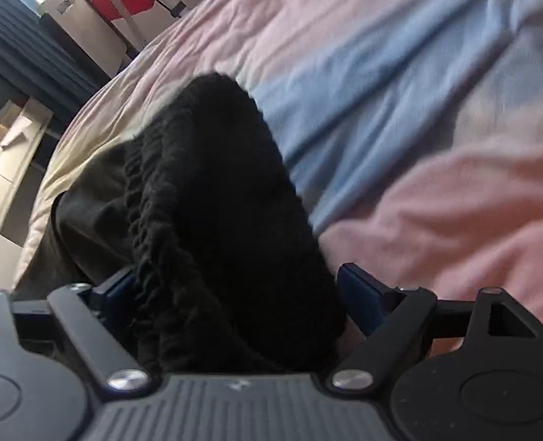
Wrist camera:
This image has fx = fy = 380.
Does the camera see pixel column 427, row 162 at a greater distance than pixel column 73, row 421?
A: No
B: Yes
B: Yes
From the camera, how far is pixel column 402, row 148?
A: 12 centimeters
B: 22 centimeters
B: 22 centimeters
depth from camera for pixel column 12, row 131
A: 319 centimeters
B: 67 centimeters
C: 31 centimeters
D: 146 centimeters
D: 146 centimeters
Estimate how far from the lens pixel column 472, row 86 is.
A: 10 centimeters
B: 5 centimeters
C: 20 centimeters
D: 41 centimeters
C: 20 centimeters
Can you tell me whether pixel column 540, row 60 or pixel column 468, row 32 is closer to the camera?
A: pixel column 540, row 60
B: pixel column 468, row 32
A: pixel column 540, row 60
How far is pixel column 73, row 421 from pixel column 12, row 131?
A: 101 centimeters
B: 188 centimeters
B: 188 centimeters
